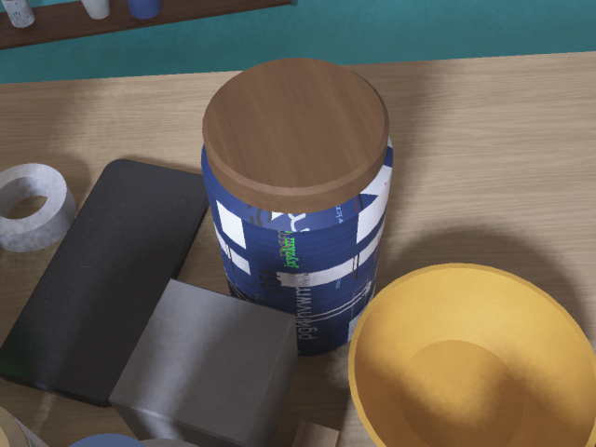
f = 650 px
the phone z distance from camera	0.365 m
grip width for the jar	0.071 m
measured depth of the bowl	0.337 m
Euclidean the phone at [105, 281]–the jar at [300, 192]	0.179 m
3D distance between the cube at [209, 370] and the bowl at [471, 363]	0.141 m
